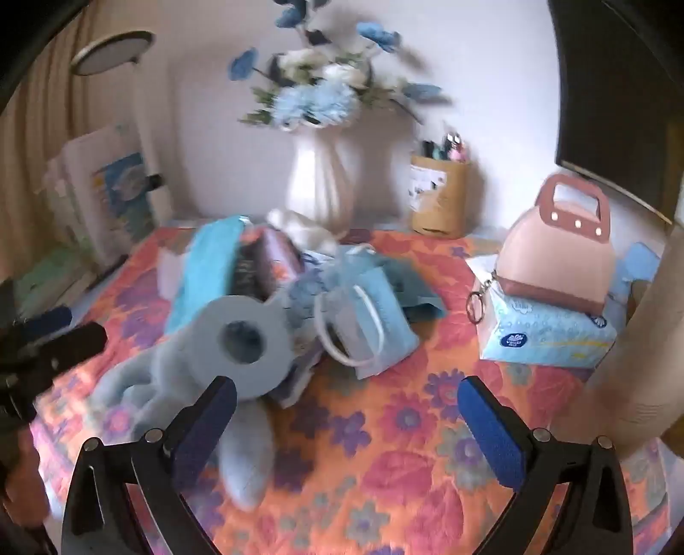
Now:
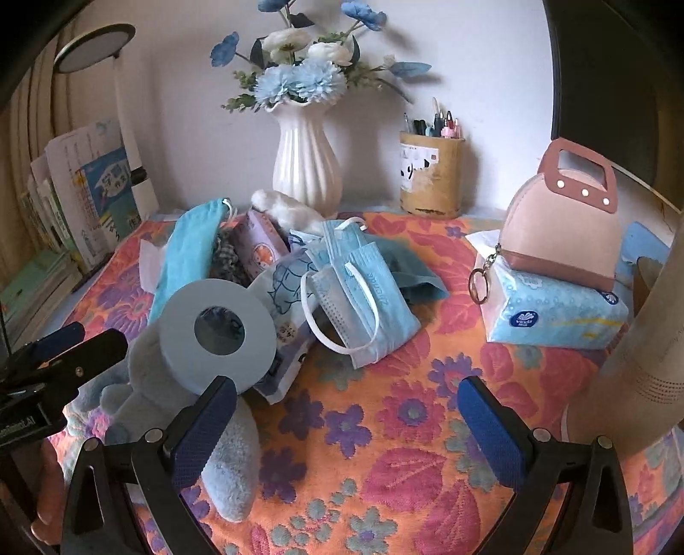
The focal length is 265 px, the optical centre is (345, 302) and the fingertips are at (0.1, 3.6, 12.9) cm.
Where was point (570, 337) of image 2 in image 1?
[559, 356]
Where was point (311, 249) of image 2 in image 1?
[324, 270]
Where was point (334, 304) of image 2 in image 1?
[343, 322]
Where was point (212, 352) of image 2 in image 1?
[237, 360]
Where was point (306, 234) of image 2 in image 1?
[318, 254]
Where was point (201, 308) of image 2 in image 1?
[227, 322]
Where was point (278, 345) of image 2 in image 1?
[292, 356]
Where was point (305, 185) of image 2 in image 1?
[319, 203]
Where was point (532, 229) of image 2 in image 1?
[525, 258]
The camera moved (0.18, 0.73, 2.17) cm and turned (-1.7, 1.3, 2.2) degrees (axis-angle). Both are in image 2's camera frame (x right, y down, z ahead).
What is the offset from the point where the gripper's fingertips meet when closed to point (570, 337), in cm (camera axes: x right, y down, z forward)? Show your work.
Same point in image 1: (559, 356)
Lens distortion: too large to triangulate
Depth by eye ≈ 15.3 cm
Right of the camera ≈ 18.0 cm
Down from the camera ≈ 2.8 cm
Offset = (right, down, depth) − fingertips = (18.0, 2.8, 15.3) − (0.1, 3.6, 12.9) = (17.9, -0.8, 2.4) cm
Between the fingers? no
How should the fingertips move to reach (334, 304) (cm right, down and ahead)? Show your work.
Same point in image 1: (343, 322)
Lens distortion: small
Without the rotation = (343, 322) rotated by (1.7, -1.3, -2.2) degrees = (338, 314)
Disparity in y = 314 − 304 = 10 px
Pixels from centre = 314 − 302 = 12 px
Depth = (focal length × move down − pixels from centre × move ahead) / disparity = (265 × 0.73 − 12 × 2.17) / 10 = (193.45 − 26.04) / 10 = 167.41 / 10 = 16.7 cm
Right of the camera = (x − centre x) × depth / focal length = (334 − 345) × 16.7 / 265 = -0.7 cm
Down from the camera = (y − centre y) × depth / focal length = (304 − 302) × 16.7 / 265 = 0.1 cm
Offset = (right, down, depth) − fingertips = (-0.7, 0.1, 16.7) − (0.1, 3.6, 12.9) = (-0.8, -3.5, 3.8) cm
Between the fingers? no
